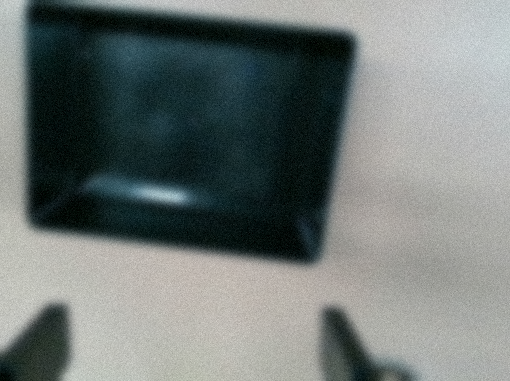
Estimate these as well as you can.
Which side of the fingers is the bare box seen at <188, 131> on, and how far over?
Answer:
Left: 3.3 cm
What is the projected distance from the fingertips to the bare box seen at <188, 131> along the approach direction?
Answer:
37.3 cm
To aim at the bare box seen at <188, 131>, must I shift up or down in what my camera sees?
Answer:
Up
